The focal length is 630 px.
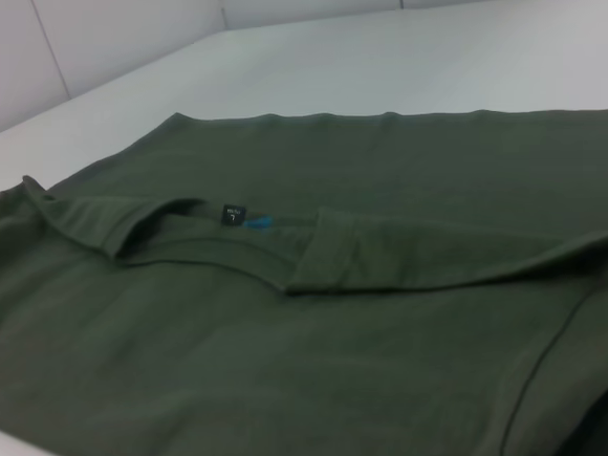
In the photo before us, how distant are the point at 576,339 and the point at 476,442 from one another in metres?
0.07

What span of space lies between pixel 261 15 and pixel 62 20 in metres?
0.37

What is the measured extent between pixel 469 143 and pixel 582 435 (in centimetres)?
30.7

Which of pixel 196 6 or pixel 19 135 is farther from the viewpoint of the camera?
pixel 196 6

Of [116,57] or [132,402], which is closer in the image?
[132,402]

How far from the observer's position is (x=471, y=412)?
0.25 meters

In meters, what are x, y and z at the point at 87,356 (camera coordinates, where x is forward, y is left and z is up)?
(0.344, 0.117, -0.070)

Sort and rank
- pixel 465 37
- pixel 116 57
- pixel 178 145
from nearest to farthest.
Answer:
pixel 178 145 < pixel 465 37 < pixel 116 57

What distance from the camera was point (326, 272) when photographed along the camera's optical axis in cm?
36.9

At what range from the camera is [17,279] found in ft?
1.48

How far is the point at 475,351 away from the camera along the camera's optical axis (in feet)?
0.92

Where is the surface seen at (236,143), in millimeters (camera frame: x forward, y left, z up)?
(628, 67, 84)

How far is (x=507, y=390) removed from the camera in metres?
0.26

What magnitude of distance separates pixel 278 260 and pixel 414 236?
0.09 m

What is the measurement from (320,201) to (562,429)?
0.26 m

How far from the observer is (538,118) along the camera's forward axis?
514 millimetres

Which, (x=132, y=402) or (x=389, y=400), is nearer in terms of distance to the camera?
(x=389, y=400)

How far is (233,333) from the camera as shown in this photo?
13.08 inches

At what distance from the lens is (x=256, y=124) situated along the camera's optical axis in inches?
26.44

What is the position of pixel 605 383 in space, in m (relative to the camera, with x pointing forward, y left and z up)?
(0.248, -0.116, -0.060)

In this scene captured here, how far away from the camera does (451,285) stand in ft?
1.08

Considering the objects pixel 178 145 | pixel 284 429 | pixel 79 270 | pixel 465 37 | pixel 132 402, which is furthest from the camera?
pixel 465 37

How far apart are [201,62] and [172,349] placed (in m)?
0.78
